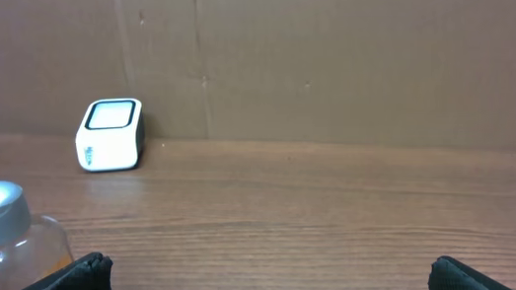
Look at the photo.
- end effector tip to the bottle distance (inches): 6
